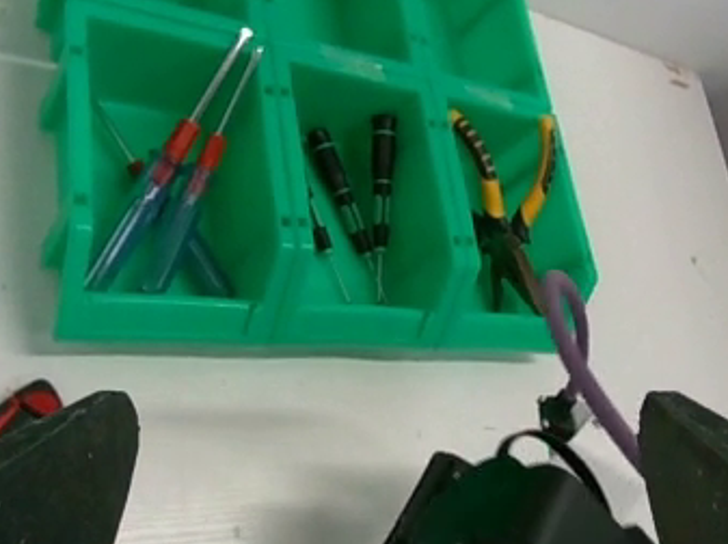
**From the viewpoint of this shot, is pixel (223, 499) under 0.85 metres away? True or false?**
True

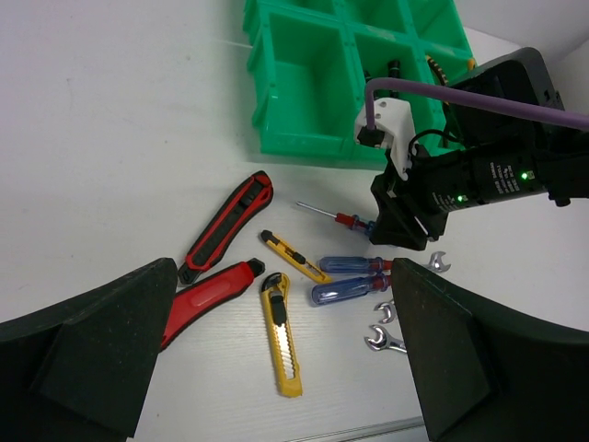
**From the viewpoint of this shot, is pixel (513, 74) under 0.1 metres away? True or false?**
False

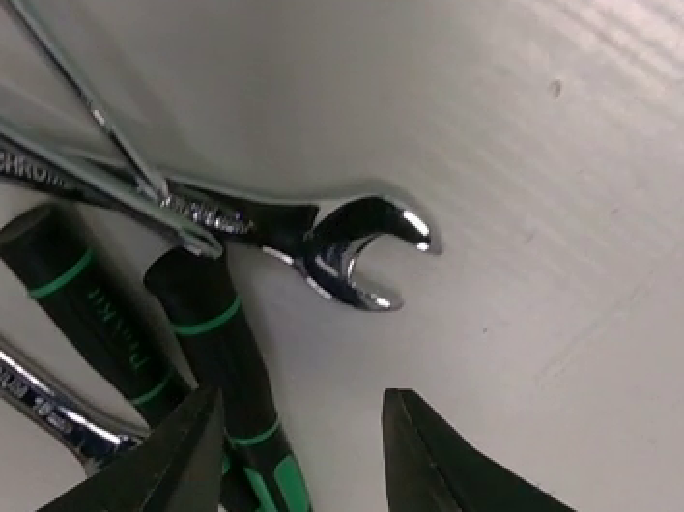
**From the viewpoint of this shot, is pixel (406, 60) under 0.07 metres away? True or false?**
False

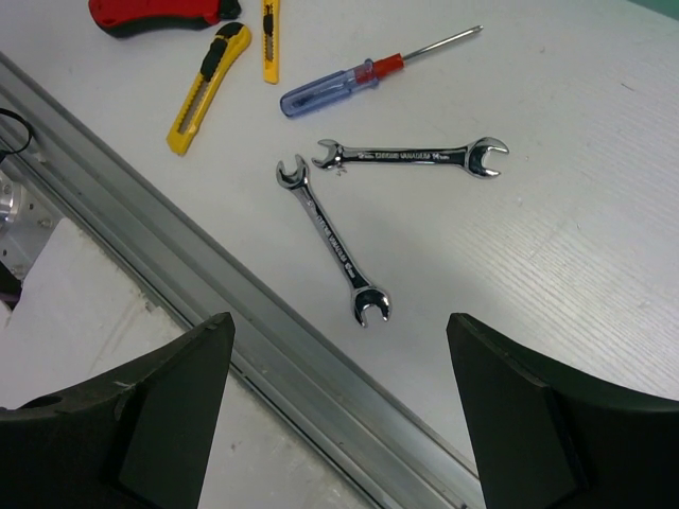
**From the viewpoint of this shot, is pixel (524, 475) under 0.063 metres away? True or false?**
False

